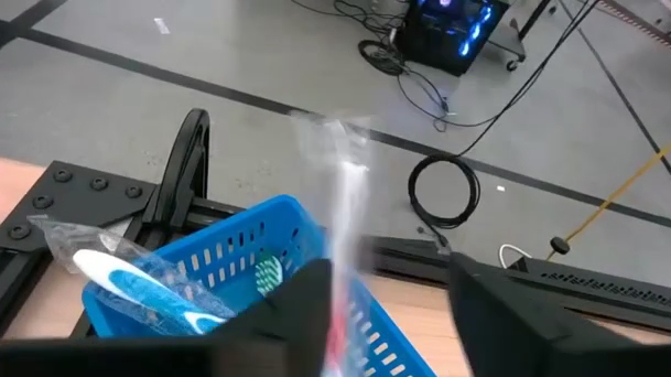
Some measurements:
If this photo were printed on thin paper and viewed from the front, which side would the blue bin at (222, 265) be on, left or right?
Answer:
left
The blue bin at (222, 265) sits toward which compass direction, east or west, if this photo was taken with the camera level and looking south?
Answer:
east
